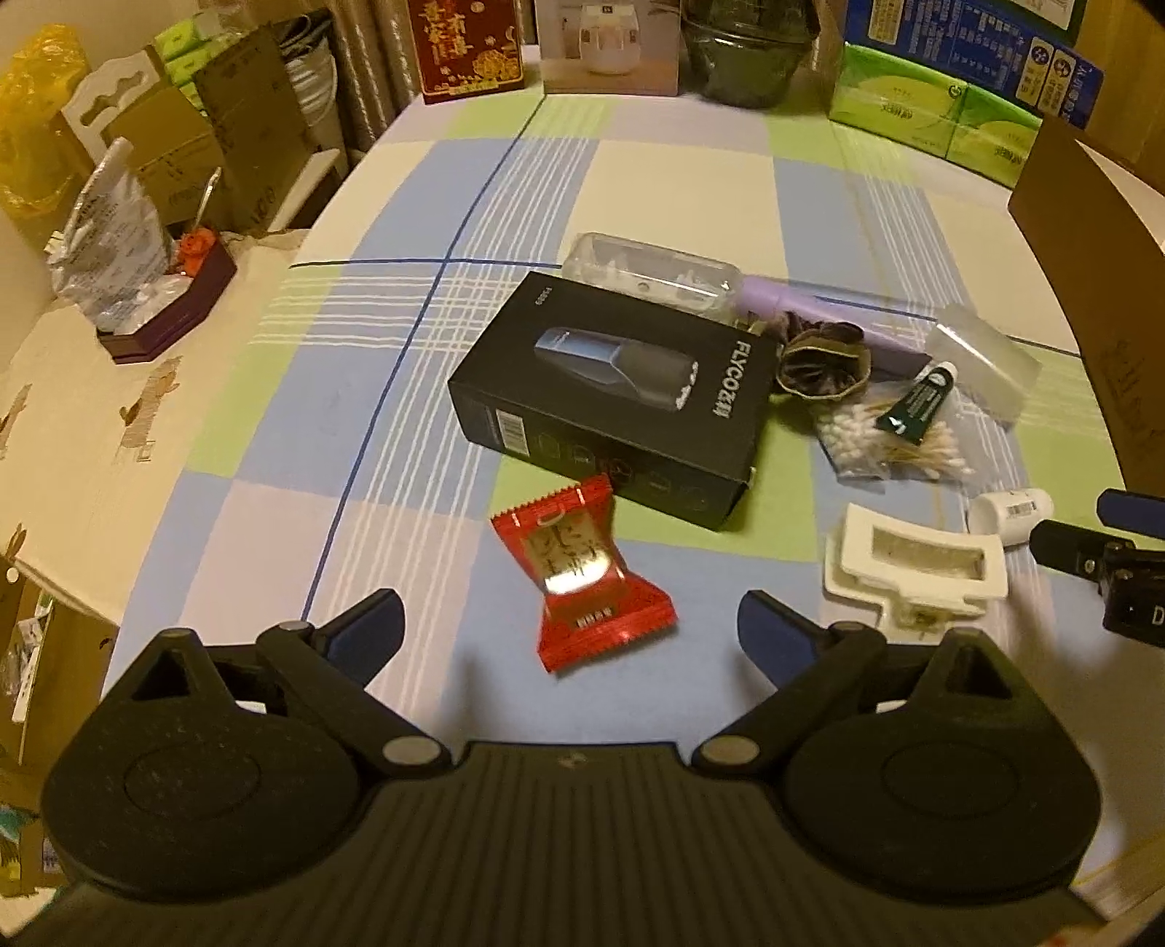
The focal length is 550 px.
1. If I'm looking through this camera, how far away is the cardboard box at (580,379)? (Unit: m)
0.221 metres
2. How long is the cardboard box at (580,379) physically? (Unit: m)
0.127 metres
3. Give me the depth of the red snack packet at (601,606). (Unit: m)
0.193 metres
